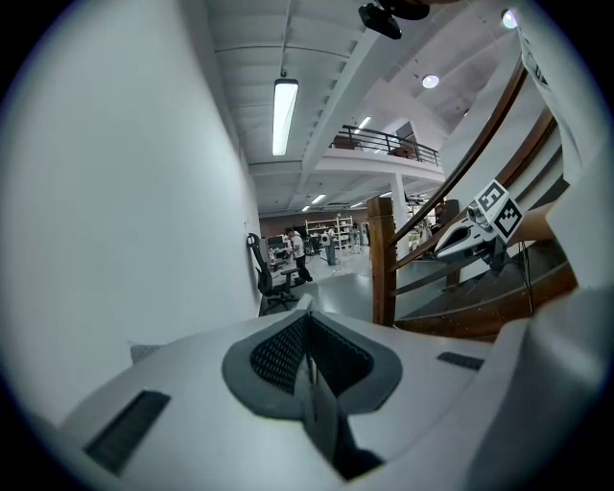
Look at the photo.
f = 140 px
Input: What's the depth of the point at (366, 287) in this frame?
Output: 238.7 cm
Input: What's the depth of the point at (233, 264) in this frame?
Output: 114.3 cm
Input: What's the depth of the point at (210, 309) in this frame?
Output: 61.4 cm
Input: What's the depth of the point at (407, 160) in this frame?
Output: 320.9 cm
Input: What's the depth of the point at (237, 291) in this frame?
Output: 110.7 cm
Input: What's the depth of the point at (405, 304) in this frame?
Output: 162.3 cm
